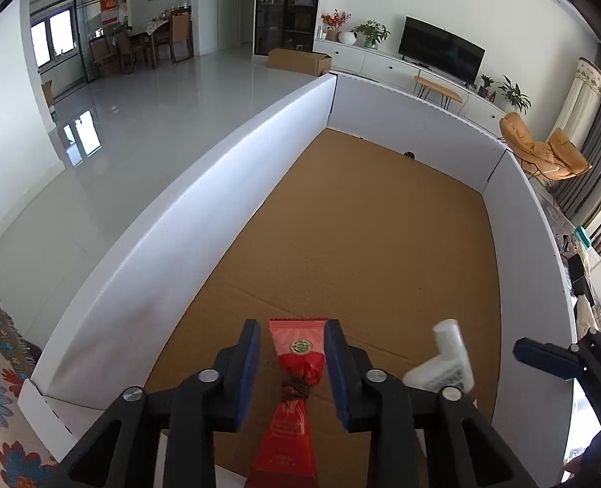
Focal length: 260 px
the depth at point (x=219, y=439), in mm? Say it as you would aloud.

One hundred twenty-nine millimetres

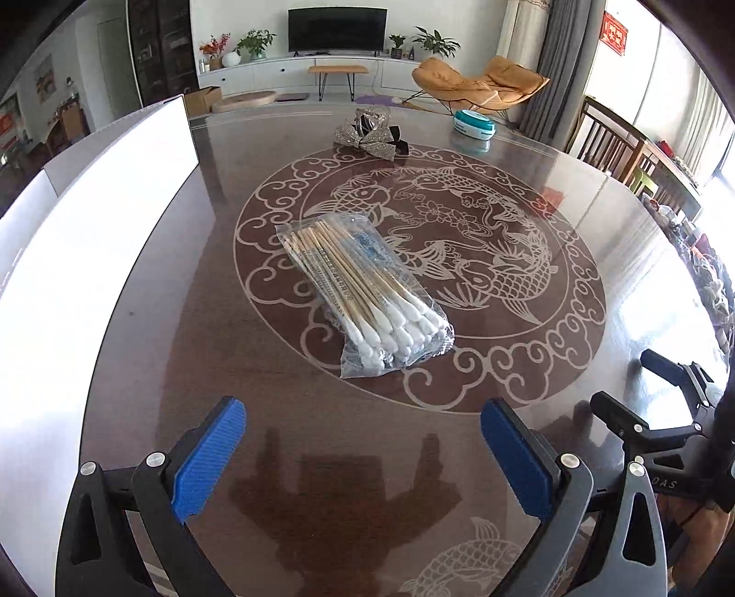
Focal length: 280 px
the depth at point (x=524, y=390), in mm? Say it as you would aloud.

One hundred fifty-four millimetres

